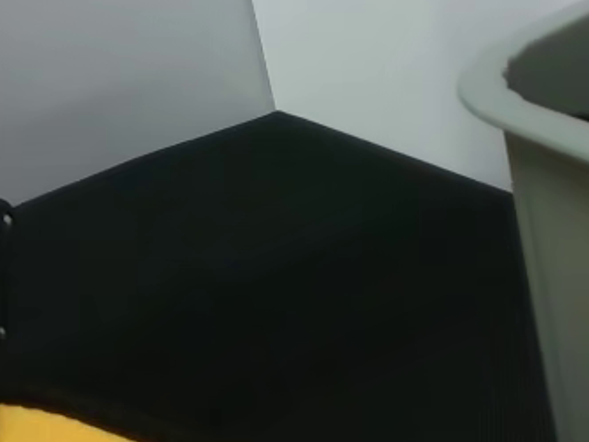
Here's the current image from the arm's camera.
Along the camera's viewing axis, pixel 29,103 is twenty-nine inches out.
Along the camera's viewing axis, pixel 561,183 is eight inches out.
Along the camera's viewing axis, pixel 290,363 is twenty-one inches out.
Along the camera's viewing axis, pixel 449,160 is twenty-seven inches out.
